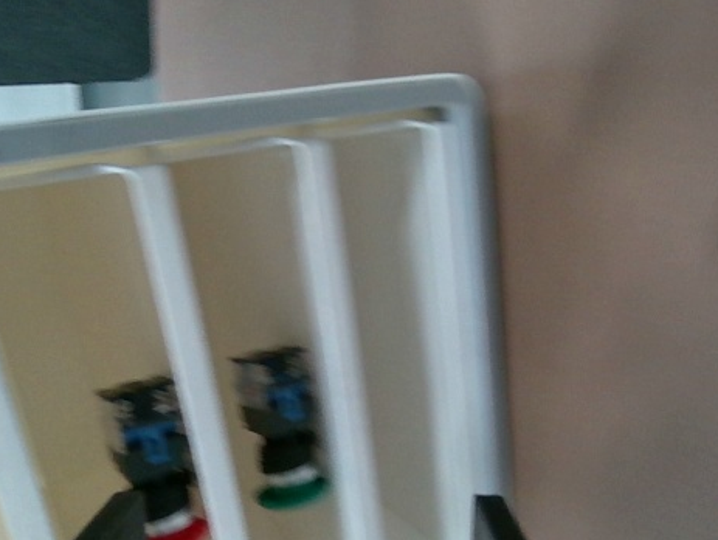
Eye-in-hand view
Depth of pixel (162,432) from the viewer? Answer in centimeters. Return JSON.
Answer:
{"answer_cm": 26}
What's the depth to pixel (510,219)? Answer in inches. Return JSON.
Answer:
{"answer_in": 11}
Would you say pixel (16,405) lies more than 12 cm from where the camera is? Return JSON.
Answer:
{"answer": true}
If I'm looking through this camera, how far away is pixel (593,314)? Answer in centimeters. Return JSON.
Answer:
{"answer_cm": 26}
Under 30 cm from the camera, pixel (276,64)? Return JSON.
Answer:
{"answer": false}
